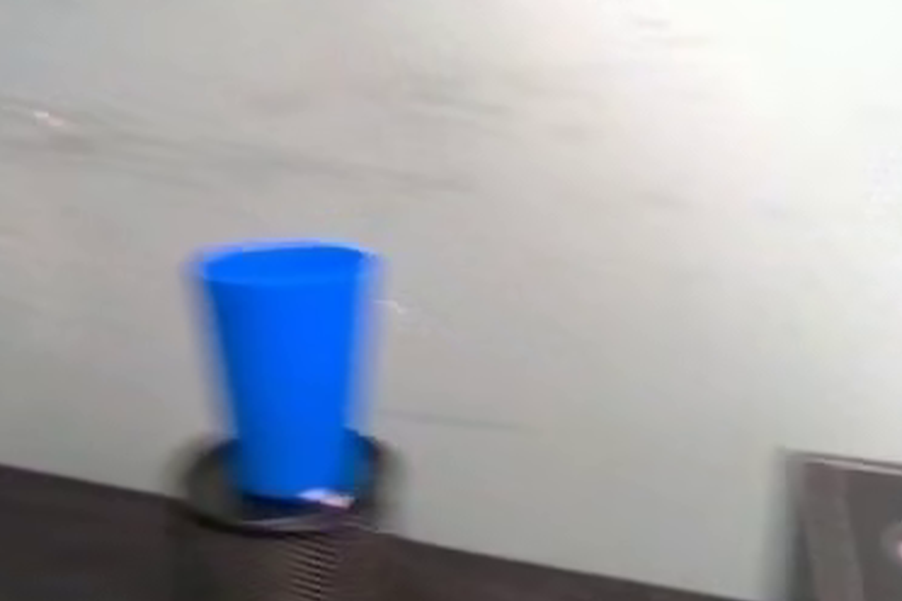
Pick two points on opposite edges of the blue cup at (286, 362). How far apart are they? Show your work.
True size ≈ 9.8 cm
Opposite edges: (286, 243), (286, 498)
Apparent size = 498 − 243 = 255 px
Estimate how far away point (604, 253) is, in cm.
66.6
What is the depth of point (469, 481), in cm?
77.0
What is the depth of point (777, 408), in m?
0.649
